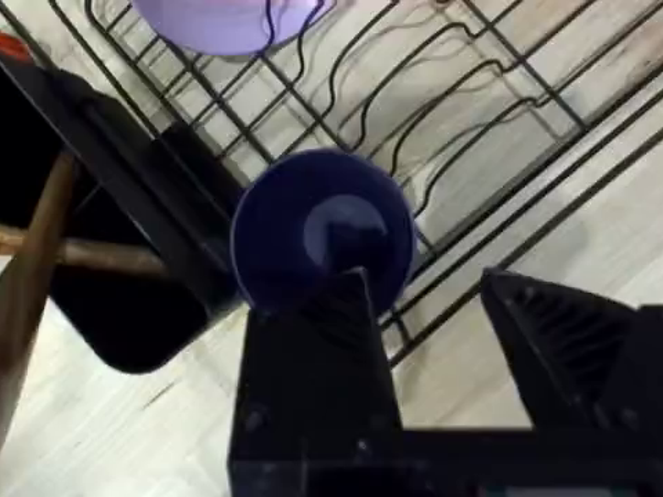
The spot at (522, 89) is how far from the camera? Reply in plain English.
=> About 31 centimeters.
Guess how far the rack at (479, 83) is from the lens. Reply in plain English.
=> Somewhere near 31 centimeters.
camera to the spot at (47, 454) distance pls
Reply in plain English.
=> Approximately 35 centimeters.
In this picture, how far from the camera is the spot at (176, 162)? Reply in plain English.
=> It's about 28 centimeters away.
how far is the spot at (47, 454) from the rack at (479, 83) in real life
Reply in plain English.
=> About 38 centimeters, straight-line.
